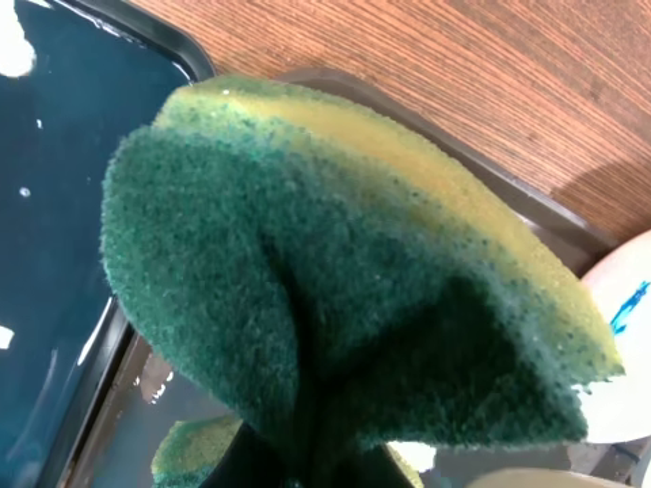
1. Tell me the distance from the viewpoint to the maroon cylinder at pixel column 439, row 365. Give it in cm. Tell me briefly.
This image doesn't seem to have a maroon cylinder in it.
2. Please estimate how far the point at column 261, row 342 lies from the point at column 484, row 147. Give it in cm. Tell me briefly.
Straight line: 21.7 centimetres.
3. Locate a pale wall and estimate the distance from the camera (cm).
This photo doesn't show any pale wall.
